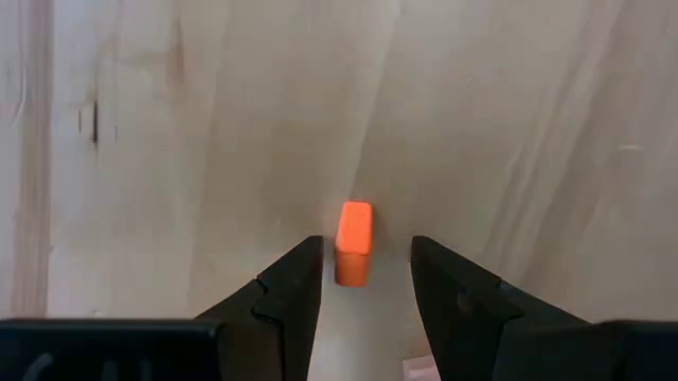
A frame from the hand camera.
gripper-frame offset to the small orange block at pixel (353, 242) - 0.7 cm to the left, 0.8 cm up, 0.8 cm back
